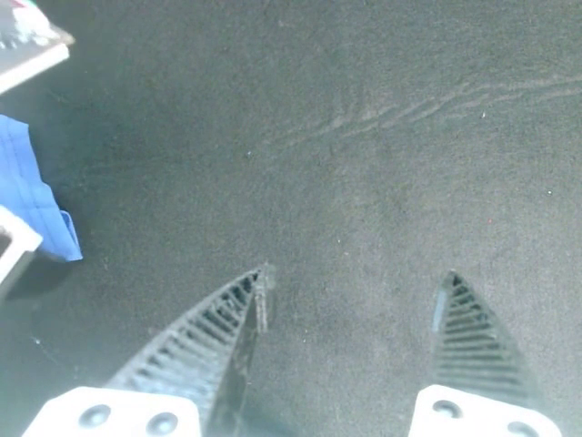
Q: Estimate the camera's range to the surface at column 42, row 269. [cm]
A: 26.5 centimeters
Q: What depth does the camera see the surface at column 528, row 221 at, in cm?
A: 25.8 centimeters
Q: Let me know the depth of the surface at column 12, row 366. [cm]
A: 27.3 centimeters
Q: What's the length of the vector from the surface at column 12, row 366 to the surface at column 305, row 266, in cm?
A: 20.7 centimeters
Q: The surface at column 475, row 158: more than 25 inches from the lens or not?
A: No
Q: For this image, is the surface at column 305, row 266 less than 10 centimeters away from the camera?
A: No
